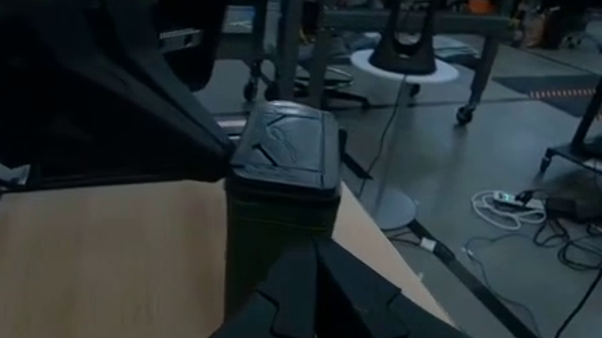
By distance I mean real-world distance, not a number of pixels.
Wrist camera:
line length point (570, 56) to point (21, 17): 224.3 in
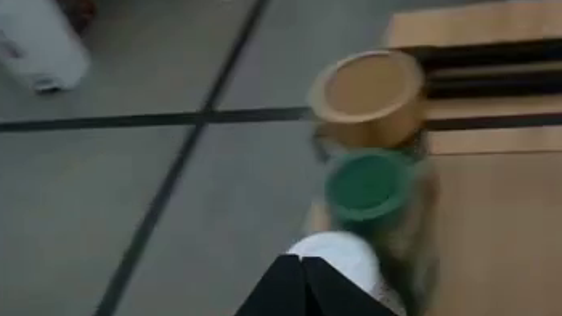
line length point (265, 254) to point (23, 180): 49.5 in
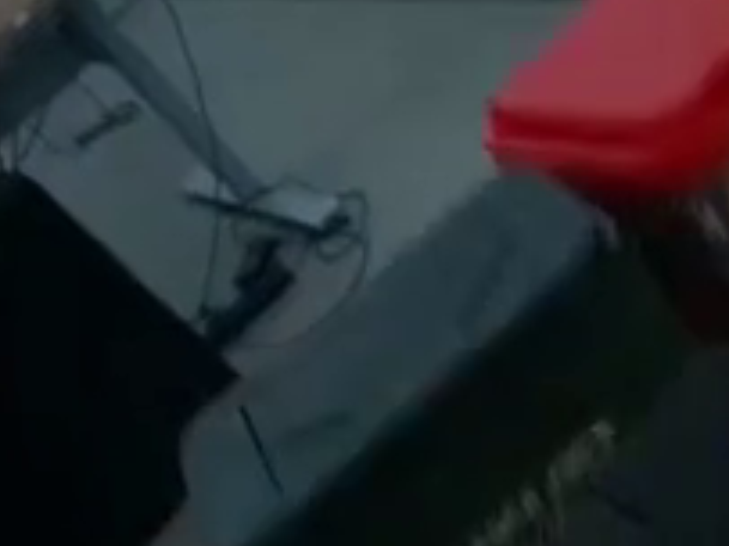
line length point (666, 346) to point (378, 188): 91.2 in
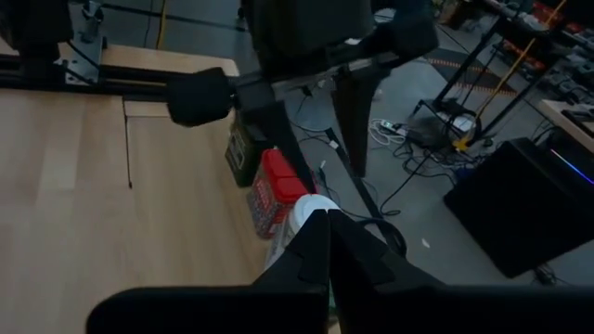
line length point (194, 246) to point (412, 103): 109.4 in
